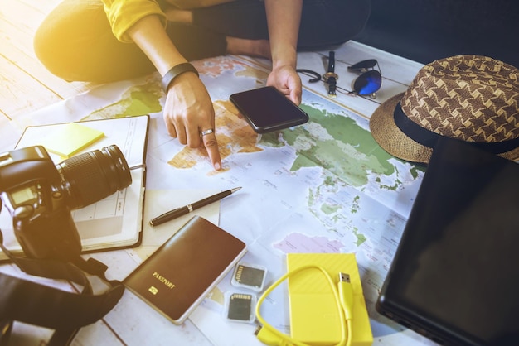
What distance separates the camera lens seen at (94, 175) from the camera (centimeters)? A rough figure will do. Estimated at 57 cm.
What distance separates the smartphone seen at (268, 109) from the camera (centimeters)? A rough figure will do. Estimated at 73 cm.
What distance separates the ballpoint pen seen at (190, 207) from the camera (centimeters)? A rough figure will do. Estimated at 62 cm.
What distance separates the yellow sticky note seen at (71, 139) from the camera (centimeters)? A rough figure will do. Estimated at 70 cm.
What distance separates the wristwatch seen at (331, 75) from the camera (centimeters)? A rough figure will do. Estimated at 90 cm.
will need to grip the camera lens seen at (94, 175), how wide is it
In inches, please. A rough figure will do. Around 3 in across.
